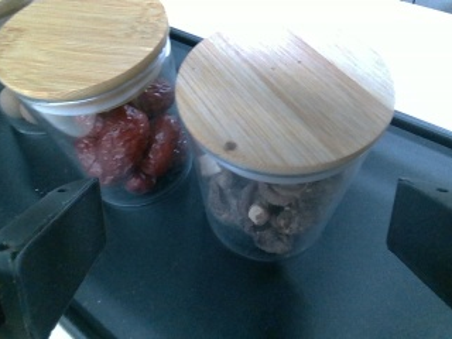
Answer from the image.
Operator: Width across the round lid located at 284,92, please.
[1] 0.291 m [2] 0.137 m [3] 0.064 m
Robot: 3
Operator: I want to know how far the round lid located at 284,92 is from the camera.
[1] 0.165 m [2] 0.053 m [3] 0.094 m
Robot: 3
